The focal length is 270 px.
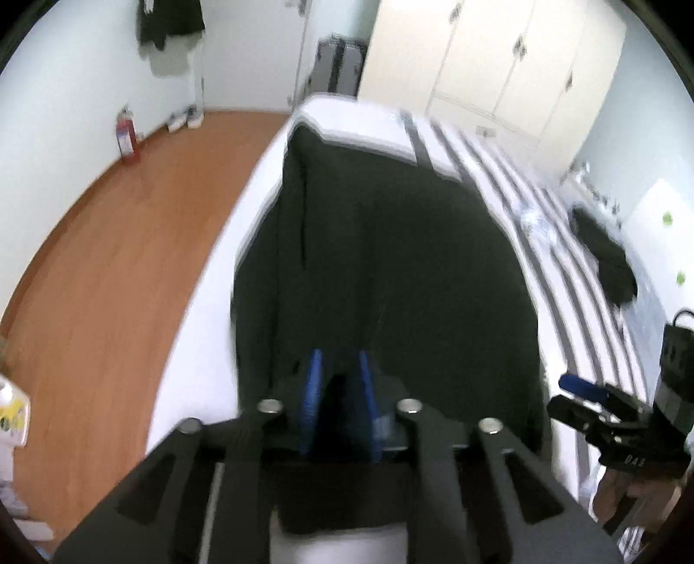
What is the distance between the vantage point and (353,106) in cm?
70.1

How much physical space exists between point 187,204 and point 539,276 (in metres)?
1.284

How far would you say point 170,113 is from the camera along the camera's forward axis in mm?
1388

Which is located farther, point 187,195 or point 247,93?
point 247,93

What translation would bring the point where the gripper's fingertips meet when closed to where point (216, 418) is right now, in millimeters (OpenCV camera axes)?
(-104, 78, 56)

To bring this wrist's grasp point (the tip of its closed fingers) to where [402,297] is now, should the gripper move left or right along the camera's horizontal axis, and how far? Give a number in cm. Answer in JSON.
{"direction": "right", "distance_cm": 4.7}

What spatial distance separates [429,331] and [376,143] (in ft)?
1.646

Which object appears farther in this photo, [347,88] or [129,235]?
[347,88]

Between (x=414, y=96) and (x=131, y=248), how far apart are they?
158.1cm

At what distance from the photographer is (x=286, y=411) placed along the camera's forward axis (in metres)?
0.075

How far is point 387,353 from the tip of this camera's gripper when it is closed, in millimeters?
61

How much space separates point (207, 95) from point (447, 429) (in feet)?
8.152

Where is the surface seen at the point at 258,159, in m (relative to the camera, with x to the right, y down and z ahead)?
(-0.452, -0.691, 1.313)

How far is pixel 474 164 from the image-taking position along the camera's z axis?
61.7cm

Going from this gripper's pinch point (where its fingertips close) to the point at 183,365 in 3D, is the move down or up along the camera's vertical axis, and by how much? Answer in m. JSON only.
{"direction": "down", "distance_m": 0.040}

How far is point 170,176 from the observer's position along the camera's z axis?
3.709ft

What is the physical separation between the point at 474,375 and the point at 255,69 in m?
2.238

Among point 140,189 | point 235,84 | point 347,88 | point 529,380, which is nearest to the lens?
point 529,380

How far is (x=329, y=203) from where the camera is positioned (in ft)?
0.660

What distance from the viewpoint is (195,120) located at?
4.913 ft

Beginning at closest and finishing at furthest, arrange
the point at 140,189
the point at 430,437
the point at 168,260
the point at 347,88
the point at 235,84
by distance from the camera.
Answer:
the point at 430,437 < the point at 168,260 < the point at 140,189 < the point at 347,88 < the point at 235,84

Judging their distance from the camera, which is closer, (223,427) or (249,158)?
(223,427)

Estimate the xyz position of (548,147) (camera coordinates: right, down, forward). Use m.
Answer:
(1.414, -0.931, 1.221)

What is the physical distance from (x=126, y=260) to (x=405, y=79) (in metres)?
1.584

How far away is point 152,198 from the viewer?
101.6 centimetres

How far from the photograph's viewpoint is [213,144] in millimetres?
1367

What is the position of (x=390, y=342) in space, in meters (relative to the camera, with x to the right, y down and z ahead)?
(0.035, 0.041, 0.184)
